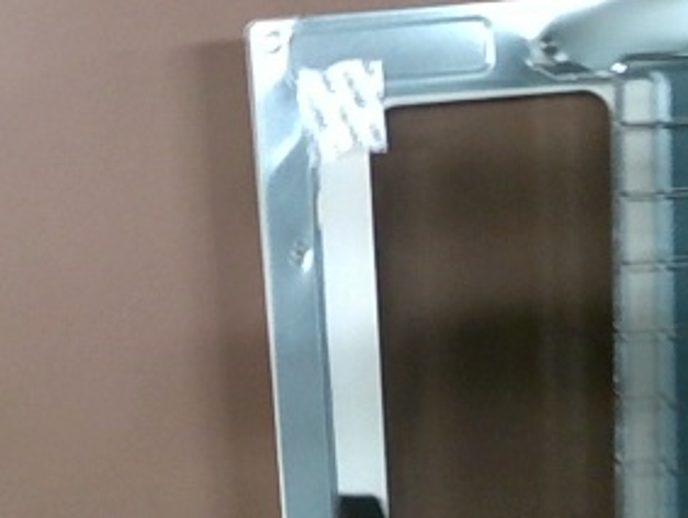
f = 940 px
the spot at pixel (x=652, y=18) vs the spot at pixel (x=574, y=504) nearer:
The spot at pixel (x=652, y=18).
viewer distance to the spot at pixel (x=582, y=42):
35.4 cm.
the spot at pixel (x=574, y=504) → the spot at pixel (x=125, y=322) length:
20.3 cm.
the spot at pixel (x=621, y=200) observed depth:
37.3 cm.
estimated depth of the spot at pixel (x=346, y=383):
37.2 cm.
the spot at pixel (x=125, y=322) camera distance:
37.2 cm.
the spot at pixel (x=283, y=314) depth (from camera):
36.0 cm.
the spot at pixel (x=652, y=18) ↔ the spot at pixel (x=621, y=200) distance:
6.9 cm.
